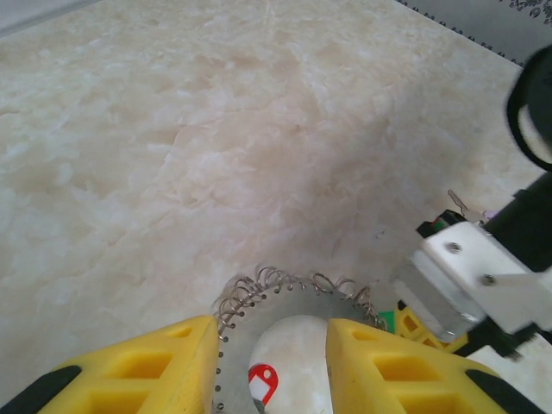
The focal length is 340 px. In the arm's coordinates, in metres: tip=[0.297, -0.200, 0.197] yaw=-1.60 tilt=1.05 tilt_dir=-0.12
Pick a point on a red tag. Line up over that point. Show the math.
Red tag: pixel (263, 377)
Going straight down, the gripper lands at: (234, 395)
Offset right in the picture ≈ 0.022 m
Offset up in the picture ≈ 0.013 m
Picture right, in the arm's axes = (cos(yaw), sin(yaw)) = (cos(-1.60), sin(-1.60)) = (-0.029, -1.000)
Picture up, in the arm's axes = (-sin(yaw), cos(yaw)) = (1.000, -0.029)
Move = offset right × picture right + offset up × picture up = 0.022 × (-0.029, -1.000) + 0.013 × (1.000, -0.029) = (0.012, -0.022) m
Goal = tip + move = (0.297, -0.200) + (0.012, -0.022) = (0.309, -0.222) m
Length of the move = √(0.012² + (-0.022)²) = 0.025 m
Lined up already (within 0.02 m)? 0.025 ≥ 0.02, so no
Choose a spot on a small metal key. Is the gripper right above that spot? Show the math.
Small metal key: pixel (478, 216)
Going straight down, the gripper lands at: (234, 395)
Offset right in the picture ≈ 0.251 m
Offset up in the picture ≈ 0.173 m
Picture right, in the arm's axes = (cos(yaw), sin(yaw)) = (cos(-1.60), sin(-1.60)) = (-0.029, -1.000)
Picture up, in the arm's axes = (-sin(yaw), cos(yaw)) = (1.000, -0.029)
Move = offset right × picture right + offset up × picture up = 0.251 × (-0.029, -1.000) + 0.173 × (1.000, -0.029) = (0.166, -0.256) m
Goal = tip + move = (0.297, -0.200) + (0.166, -0.256) = (0.463, -0.456) m
Length of the move = √(0.166² + (-0.256)²) = 0.305 m
Lined up (within 0.02 m)? 0.305 ≥ 0.02, so no
